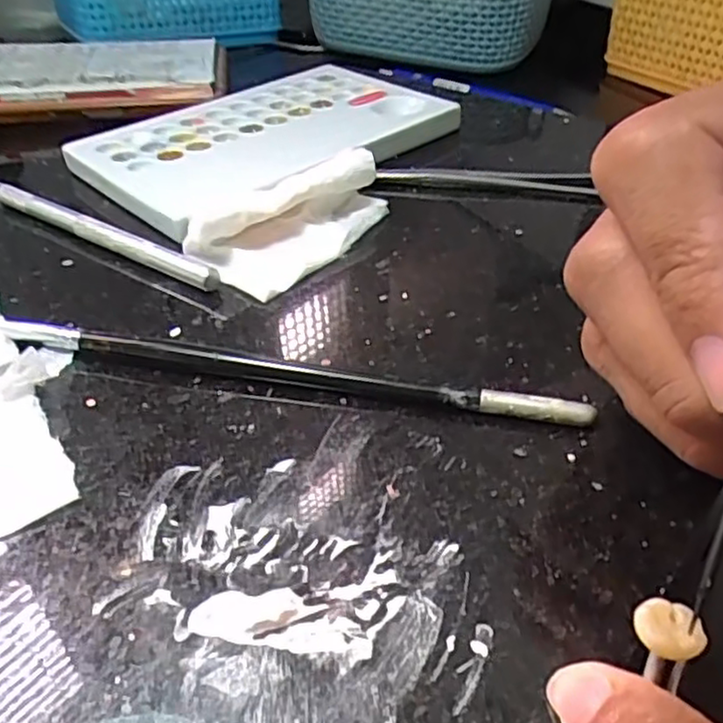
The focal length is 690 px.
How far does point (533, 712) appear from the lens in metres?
0.121

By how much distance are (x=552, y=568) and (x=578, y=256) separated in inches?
2.50

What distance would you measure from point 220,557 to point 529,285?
0.433ft

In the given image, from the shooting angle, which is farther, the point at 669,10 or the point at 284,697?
the point at 669,10

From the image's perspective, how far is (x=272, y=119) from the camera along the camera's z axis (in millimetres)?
316

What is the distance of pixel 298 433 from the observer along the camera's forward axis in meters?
0.174

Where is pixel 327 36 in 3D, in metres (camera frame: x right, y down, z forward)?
(-0.023, -0.225, 0.481)

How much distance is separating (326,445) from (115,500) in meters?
0.050

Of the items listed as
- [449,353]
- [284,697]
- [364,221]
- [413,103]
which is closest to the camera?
[284,697]

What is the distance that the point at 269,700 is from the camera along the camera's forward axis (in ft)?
0.406

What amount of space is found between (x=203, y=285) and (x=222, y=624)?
0.118 m

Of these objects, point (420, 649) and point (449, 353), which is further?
point (449, 353)

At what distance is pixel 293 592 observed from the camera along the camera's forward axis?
140 mm

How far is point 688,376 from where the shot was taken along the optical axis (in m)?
0.117

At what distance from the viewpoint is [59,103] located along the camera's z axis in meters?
0.341

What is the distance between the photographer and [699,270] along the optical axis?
10.7 cm

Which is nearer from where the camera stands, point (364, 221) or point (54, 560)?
point (54, 560)

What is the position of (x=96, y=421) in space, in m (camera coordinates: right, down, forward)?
(-0.069, 0.016, 0.180)

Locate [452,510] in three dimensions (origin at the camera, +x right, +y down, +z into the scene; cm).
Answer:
(2.0, 3.3, 15.5)

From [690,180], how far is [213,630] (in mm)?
116

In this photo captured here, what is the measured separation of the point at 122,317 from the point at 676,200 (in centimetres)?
16.4

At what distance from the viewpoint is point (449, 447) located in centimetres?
16.9

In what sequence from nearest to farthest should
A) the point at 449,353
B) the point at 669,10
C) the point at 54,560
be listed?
the point at 54,560
the point at 449,353
the point at 669,10
